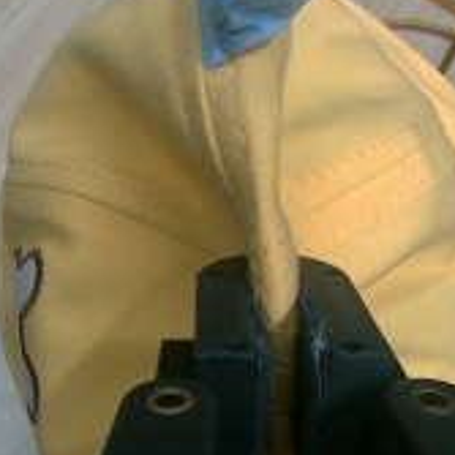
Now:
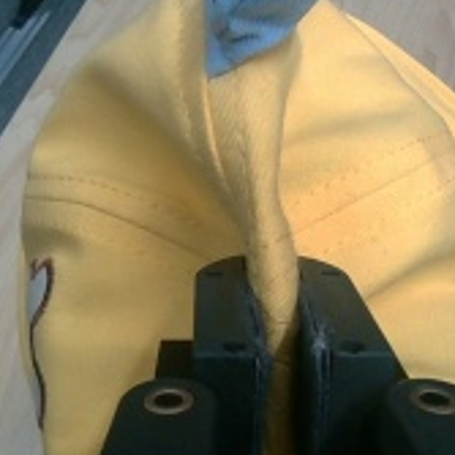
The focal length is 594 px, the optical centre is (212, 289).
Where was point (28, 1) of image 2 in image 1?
out of view
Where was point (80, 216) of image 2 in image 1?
moved
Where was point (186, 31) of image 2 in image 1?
moved
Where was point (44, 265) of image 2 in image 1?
moved
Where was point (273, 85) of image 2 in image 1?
moved
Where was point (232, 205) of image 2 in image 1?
moved
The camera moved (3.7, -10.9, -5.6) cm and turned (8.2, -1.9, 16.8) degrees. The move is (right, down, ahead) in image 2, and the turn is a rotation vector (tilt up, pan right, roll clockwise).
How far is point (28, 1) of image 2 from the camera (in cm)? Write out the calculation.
Match in image 1: out of view, so can't triangulate
Depth by eye ≈ 144.2 cm
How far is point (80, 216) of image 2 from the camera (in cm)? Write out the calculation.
Match in image 1: it moved, so can't triangulate
Depth by eye ≈ 13.8 cm
